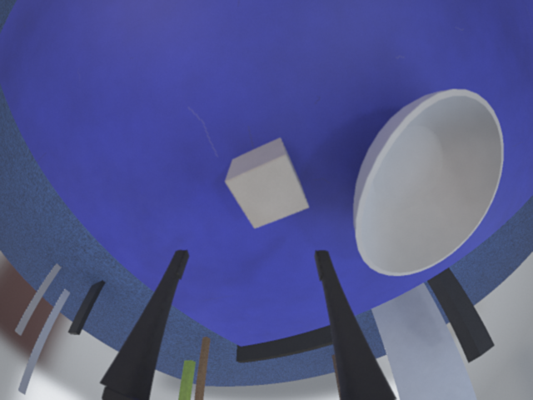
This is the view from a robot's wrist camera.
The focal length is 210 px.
Give me the range from the camera to the bowl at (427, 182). Roughly is fine.
Around 5in.
How far are the tips of the gripper jaws from the spot at (411, 252)? Roughly is fine.
Around 5in.
Nearer to the end effector: the cube or the spot at (272, 102)?
The cube.
how far should the hand go to the side and up or down to be in front of the bowl
Roughly is fine.
Right by 5in / up by 1in.
how much do i slide the jaws over and up or down so they're lined up on the spot at (241, 264)
Roughly is fine.
Left by 0in / down by 2in.
